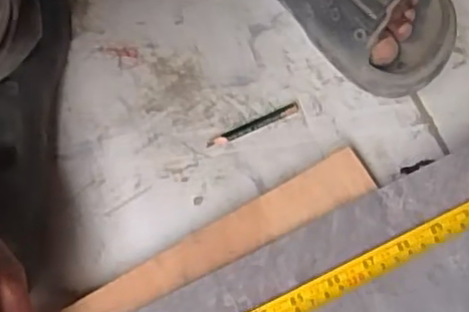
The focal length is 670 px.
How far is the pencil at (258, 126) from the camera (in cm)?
50.2
